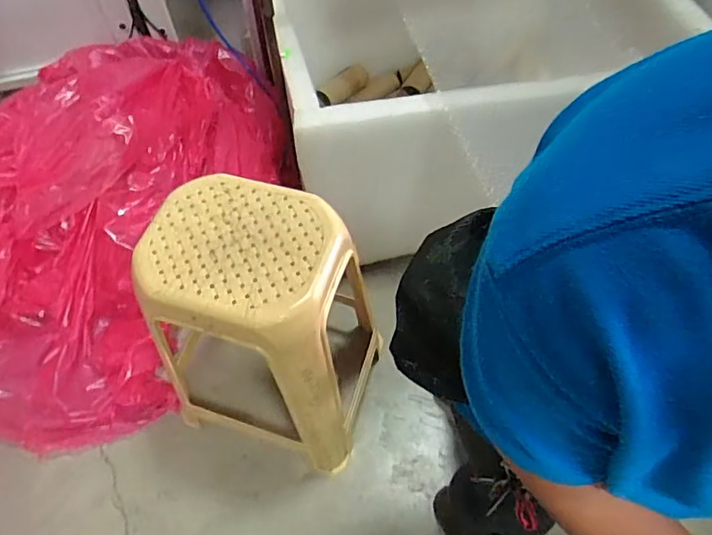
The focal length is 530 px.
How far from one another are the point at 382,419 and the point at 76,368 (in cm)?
75.8

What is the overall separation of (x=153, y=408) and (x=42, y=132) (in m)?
0.716

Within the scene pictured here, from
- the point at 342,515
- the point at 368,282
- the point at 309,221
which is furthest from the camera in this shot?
the point at 368,282

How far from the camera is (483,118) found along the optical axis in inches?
41.74

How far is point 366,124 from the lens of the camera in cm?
106.7

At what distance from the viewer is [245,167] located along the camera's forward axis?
1486 millimetres

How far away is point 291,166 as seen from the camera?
153.1cm

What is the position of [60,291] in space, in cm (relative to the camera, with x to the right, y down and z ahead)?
(-73.8, 6.0, 130.3)

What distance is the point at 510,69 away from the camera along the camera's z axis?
1.688 meters

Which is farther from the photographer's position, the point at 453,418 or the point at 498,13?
the point at 498,13

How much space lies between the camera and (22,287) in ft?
4.236

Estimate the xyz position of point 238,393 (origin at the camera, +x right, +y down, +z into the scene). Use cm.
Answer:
(-28.5, 30.2, 128.7)

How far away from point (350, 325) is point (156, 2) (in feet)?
3.801

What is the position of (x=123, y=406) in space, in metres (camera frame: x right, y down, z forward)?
(-0.556, 0.332, 1.263)

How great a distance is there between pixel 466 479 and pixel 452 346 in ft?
0.983

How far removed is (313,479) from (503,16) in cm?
130.2

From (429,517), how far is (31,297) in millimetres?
1083

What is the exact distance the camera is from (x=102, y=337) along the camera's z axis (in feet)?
4.344

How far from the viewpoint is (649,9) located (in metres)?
1.599

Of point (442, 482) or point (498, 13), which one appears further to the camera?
point (498, 13)

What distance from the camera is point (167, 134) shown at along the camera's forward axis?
4.512ft

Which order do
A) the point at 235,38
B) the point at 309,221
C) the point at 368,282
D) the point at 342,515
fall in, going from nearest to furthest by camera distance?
the point at 309,221
the point at 342,515
the point at 368,282
the point at 235,38

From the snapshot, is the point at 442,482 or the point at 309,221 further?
the point at 442,482
